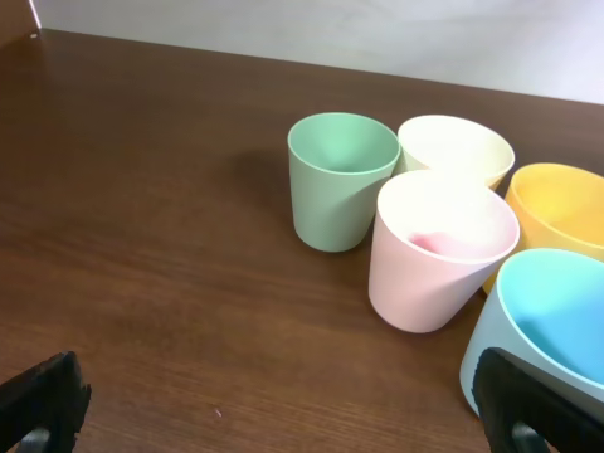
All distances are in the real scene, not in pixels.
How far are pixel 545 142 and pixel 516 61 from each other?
0.14 m

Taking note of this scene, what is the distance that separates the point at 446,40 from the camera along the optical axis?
20.95 inches

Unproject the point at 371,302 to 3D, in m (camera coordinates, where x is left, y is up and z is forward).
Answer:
(-0.048, -0.053, 0.285)

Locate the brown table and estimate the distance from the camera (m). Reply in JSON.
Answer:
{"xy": [107, 227], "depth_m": 0.320}

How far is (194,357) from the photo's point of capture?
0.805 feet

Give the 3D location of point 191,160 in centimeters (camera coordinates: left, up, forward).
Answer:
(10.8, 6.4, 39.4)

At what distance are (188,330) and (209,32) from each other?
0.48 metres

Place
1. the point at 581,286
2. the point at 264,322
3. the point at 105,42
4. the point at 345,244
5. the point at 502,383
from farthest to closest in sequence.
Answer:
the point at 105,42, the point at 345,244, the point at 264,322, the point at 581,286, the point at 502,383

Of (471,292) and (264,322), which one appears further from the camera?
(264,322)

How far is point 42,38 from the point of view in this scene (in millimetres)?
595

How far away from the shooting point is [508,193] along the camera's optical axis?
0.854ft

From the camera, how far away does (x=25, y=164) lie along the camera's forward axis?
1.221ft

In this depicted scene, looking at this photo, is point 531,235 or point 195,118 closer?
point 531,235

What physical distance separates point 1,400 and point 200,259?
23.7cm

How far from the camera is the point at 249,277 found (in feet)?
0.97

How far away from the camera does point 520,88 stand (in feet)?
1.81

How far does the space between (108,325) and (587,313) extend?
0.911 ft

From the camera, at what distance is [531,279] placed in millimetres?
221
